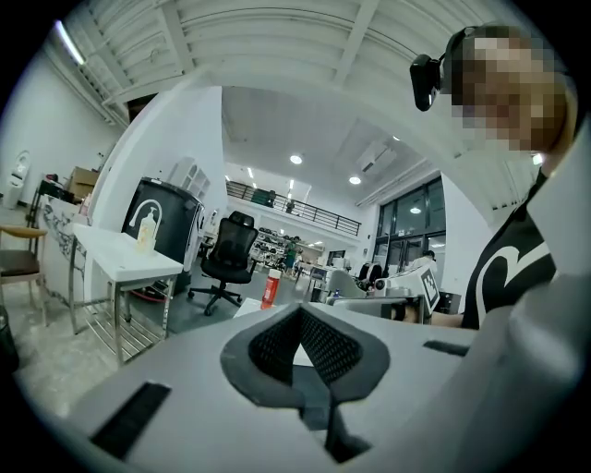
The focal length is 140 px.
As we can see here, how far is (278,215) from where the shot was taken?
6552 millimetres

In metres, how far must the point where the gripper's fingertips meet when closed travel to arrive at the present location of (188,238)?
1.597

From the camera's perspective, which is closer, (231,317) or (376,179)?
(231,317)

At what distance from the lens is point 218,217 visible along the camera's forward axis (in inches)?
167.67

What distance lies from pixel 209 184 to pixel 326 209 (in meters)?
5.673

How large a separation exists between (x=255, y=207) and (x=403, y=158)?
262.14 inches

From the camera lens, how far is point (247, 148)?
239.74 inches

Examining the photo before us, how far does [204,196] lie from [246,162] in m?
4.619

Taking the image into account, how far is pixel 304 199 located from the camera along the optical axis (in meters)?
7.394

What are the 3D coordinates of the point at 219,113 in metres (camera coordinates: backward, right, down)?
(-2.361, -1.804, -2.802)

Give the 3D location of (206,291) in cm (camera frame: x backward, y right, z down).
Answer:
(-133.0, -101.4, 64.3)

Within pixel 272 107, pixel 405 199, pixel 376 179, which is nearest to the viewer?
pixel 272 107

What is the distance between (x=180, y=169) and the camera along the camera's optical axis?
195.6 centimetres

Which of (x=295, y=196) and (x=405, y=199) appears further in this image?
(x=295, y=196)

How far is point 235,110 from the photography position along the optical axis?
4218 millimetres

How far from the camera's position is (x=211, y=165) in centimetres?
299.9

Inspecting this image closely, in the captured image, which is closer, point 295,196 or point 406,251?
point 406,251

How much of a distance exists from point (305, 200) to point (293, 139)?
306.3cm

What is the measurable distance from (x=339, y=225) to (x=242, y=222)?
20.093 feet

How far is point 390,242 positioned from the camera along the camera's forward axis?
5132 millimetres

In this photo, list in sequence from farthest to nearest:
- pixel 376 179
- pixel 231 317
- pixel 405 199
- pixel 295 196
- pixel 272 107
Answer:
pixel 295 196 > pixel 376 179 > pixel 405 199 > pixel 272 107 > pixel 231 317

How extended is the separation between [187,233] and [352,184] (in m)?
7.140

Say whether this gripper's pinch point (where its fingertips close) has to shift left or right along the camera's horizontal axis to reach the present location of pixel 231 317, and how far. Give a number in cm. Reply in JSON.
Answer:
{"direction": "left", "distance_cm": 66.5}

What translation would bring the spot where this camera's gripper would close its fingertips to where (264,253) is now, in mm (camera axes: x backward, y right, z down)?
(-6106, -1502, 841)

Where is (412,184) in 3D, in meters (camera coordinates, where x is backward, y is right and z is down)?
(-4.140, 4.259, -1.846)

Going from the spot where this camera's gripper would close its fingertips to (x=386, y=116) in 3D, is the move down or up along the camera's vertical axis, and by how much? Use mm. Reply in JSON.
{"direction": "up", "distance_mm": 1276}

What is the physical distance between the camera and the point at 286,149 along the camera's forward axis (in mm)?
5916
